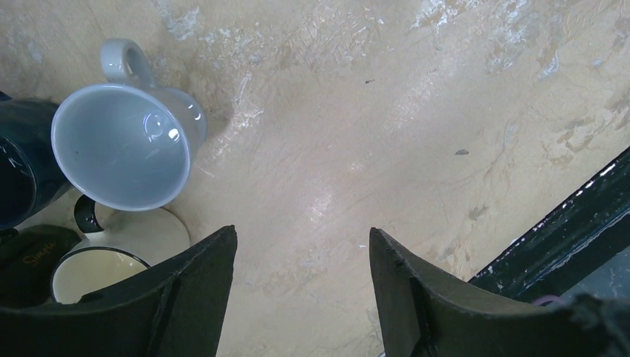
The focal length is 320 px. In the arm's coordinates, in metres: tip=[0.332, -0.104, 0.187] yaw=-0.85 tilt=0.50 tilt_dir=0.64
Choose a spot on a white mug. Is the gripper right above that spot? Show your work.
White mug: at (122, 145)
Going straight down, the gripper lands at: (301, 145)
Gap right in the image ≈ -0.132 m
Gap up in the image ≈ 0.016 m
Image right, in the arm's axes = (cos(yaw), sin(yaw)) = (cos(-0.85), sin(-0.85)) = (0.660, -0.751)
Image up, in the arm's axes = (-sin(yaw), cos(yaw)) = (0.751, 0.660)
Move = gap right * image right + gap up * image up = -0.132 * (0.660, -0.751) + 0.016 * (0.751, 0.660) = (-0.075, 0.110) m
New position = tip + move = (0.332, -0.104) + (-0.075, 0.110) = (0.257, 0.006) m
Length of the move = sqrt((-0.075)^2 + 0.110^2) = 0.133 m
Lined up (within 0.02 m)? 0.133 >= 0.02, so no
